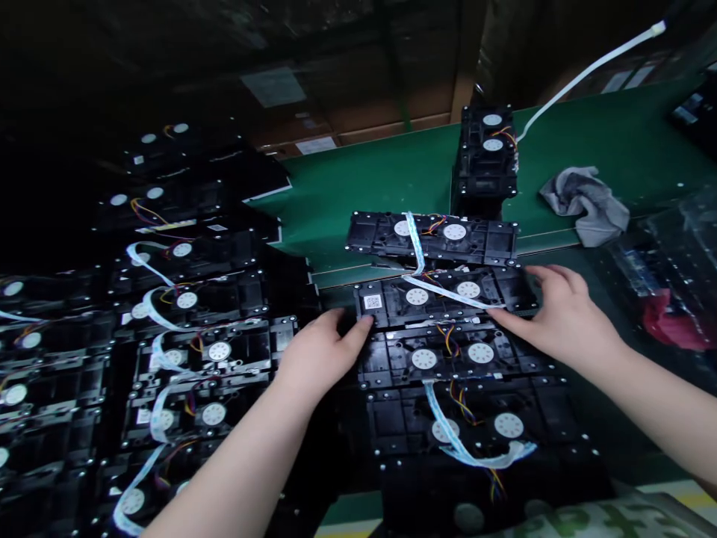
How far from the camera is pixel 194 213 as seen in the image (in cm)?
40.1

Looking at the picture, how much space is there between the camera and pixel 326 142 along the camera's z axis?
2.184ft

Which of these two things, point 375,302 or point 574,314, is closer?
point 574,314

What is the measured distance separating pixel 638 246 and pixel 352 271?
47.7 cm

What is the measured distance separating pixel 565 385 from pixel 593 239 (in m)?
0.325

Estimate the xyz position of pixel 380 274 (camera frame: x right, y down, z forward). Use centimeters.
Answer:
(4.3, 1.4, 45.6)

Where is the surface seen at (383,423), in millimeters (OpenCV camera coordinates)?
(28, 217, 251)

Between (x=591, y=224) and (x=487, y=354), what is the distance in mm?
376

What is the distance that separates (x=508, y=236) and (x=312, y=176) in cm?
48.2

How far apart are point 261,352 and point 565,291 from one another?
0.344 meters

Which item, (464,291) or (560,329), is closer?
(560,329)

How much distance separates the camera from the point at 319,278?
49.0cm

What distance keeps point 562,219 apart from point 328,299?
1.597 ft

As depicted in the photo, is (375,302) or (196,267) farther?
(196,267)

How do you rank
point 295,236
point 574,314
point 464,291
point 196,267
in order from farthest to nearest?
point 295,236 > point 196,267 > point 464,291 > point 574,314

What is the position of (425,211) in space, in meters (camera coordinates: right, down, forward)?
(0.132, -0.150, 0.451)

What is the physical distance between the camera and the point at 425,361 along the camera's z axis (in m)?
0.224

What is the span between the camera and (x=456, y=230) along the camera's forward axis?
24.3 cm

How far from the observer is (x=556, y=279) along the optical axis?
0.202 metres

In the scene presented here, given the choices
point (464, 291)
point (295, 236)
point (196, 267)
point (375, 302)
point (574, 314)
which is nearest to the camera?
point (574, 314)

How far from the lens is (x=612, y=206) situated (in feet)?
1.086

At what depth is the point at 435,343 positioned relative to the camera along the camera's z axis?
0.794ft

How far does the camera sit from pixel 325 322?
0.845ft
